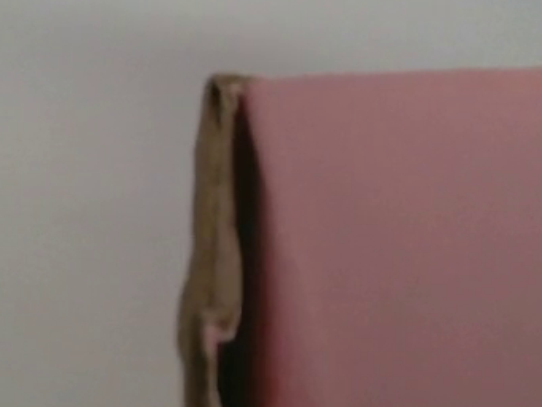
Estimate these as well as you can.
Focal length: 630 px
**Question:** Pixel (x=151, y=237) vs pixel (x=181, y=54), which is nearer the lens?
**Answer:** pixel (x=151, y=237)

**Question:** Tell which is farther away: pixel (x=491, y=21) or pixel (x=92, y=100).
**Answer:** pixel (x=491, y=21)

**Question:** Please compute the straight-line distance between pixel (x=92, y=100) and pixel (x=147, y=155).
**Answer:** 0.042 meters

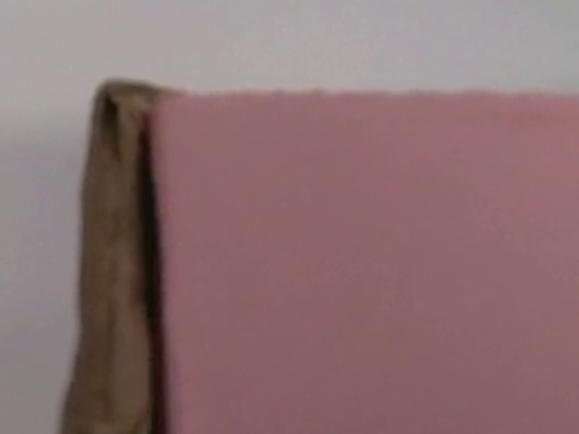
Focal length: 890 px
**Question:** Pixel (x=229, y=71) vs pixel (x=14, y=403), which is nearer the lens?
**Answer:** pixel (x=14, y=403)

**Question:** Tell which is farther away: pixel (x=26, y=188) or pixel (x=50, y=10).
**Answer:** pixel (x=50, y=10)

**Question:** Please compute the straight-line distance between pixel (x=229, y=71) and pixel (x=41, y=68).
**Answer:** 0.051 meters

